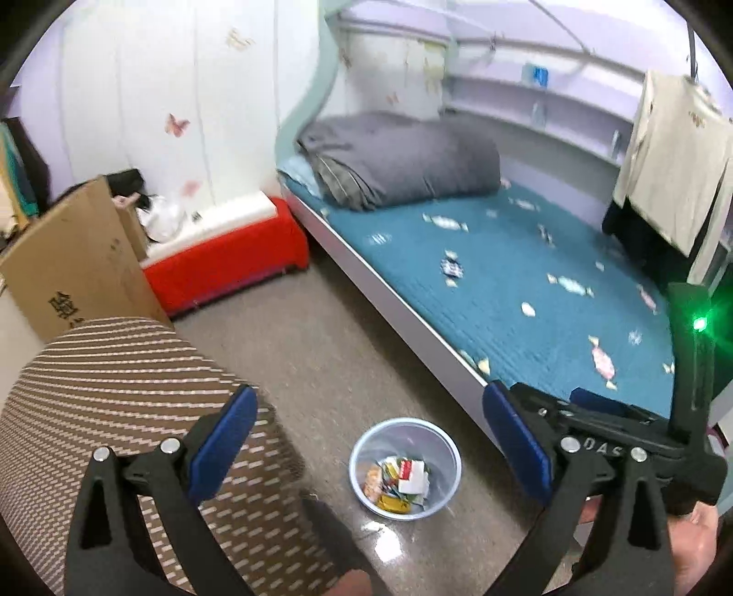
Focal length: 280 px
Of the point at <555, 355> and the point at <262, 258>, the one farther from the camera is the point at <262, 258>.
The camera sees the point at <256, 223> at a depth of 116 centimetres.
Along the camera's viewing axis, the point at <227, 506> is 13 centimetres out.
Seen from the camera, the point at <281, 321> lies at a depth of 122 centimetres.
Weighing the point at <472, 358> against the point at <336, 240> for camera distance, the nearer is the point at <472, 358>.
